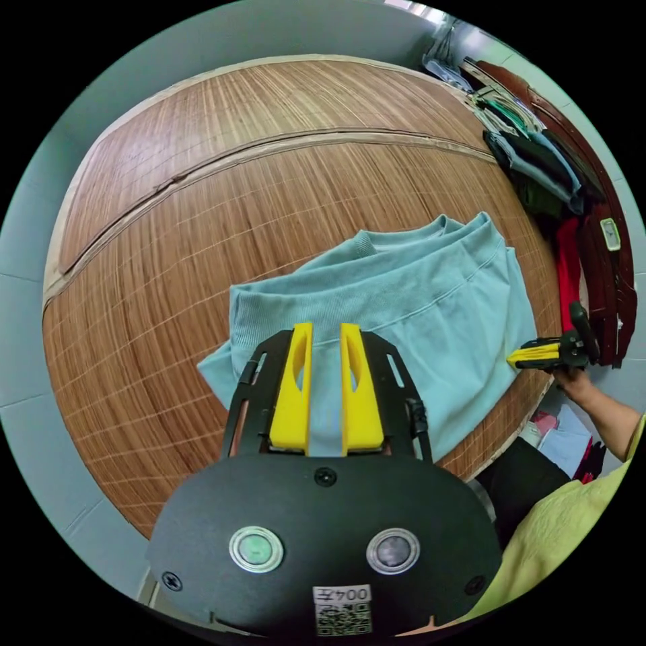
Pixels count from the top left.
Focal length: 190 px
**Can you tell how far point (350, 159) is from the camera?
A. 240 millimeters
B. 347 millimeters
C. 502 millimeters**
A

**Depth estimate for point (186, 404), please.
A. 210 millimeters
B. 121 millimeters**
A

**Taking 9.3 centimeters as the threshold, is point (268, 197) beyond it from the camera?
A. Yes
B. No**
A

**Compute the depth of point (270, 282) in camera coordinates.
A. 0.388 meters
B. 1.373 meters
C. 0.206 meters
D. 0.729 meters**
C

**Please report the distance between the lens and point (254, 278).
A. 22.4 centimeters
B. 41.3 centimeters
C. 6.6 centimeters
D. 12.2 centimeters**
A

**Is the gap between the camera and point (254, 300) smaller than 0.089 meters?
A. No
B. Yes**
A

